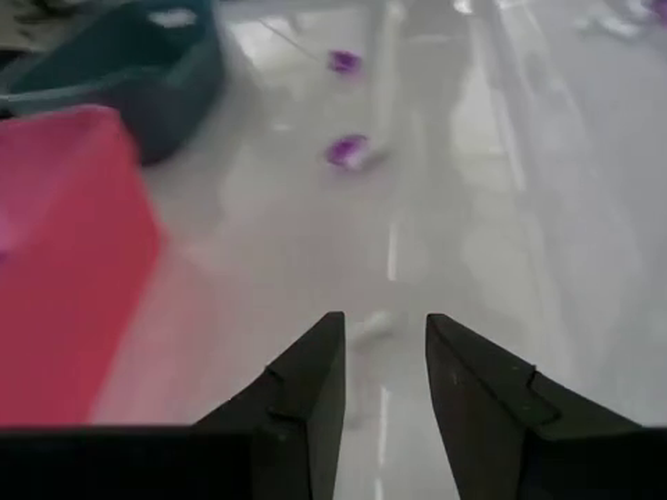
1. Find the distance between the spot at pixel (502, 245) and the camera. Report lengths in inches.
~7.2 in
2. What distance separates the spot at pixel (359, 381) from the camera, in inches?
~6.2 in
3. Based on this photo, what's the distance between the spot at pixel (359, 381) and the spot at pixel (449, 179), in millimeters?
~111 mm
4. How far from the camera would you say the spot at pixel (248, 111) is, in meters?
~0.310 m
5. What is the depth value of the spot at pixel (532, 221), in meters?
~0.188 m
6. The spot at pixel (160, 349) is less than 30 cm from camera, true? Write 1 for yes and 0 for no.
1
